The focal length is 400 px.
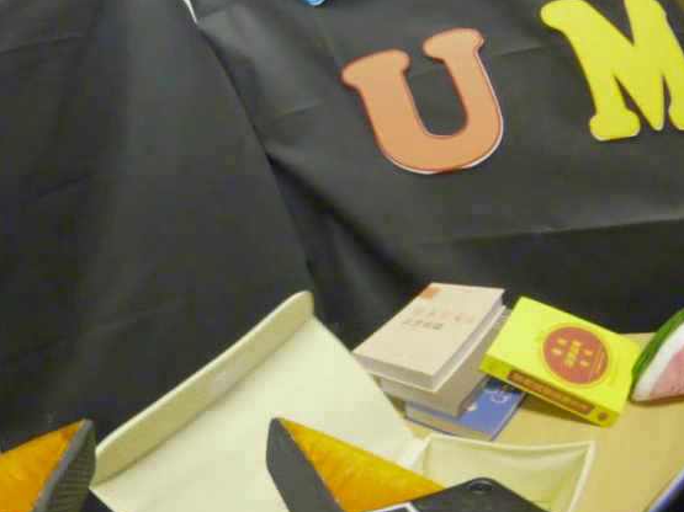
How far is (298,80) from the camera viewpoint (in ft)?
2.880

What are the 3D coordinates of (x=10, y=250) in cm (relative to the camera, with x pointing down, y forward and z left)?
(-1.1, 56.1, 61.8)

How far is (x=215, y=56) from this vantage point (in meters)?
0.904

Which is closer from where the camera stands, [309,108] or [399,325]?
[399,325]

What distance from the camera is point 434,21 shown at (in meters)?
0.663

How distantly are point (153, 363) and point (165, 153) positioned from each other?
0.556m

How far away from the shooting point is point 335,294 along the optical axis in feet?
3.559

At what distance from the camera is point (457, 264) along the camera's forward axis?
2.847 ft

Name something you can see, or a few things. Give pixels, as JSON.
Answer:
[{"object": "cream storage box", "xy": [238, 453]}, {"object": "yellow book", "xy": [558, 361]}, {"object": "wooden table", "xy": [645, 453]}]

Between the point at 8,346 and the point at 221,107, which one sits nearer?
the point at 8,346

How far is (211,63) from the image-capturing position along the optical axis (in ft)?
2.883

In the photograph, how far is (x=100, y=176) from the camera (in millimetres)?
698

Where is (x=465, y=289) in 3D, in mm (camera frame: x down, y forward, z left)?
(74, 761, -252)

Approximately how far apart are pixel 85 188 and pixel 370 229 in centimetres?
64.8

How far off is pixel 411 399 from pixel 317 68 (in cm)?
81.6

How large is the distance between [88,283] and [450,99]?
87.1cm

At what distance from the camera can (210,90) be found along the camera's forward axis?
0.874m
